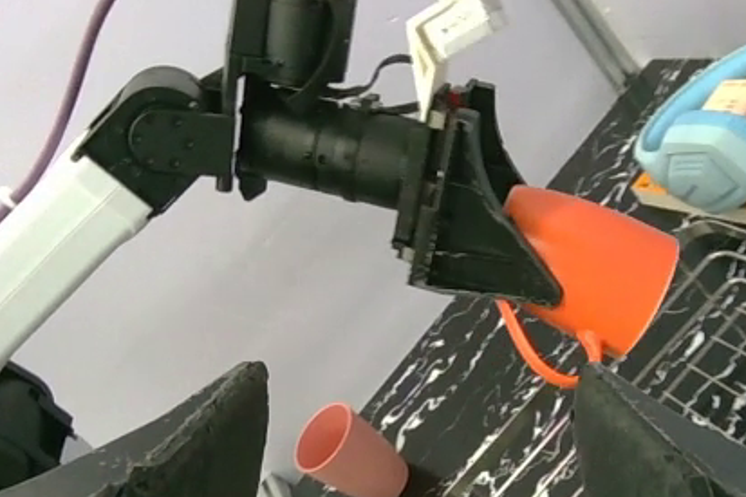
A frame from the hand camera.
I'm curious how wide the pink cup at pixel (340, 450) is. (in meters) 0.071 meters
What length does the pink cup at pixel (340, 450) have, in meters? 0.122 meters
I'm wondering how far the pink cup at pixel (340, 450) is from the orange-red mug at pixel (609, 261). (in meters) 0.381 meters
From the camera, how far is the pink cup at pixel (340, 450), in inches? 27.0 inches
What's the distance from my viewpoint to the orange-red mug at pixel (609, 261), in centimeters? 40.2 centimeters
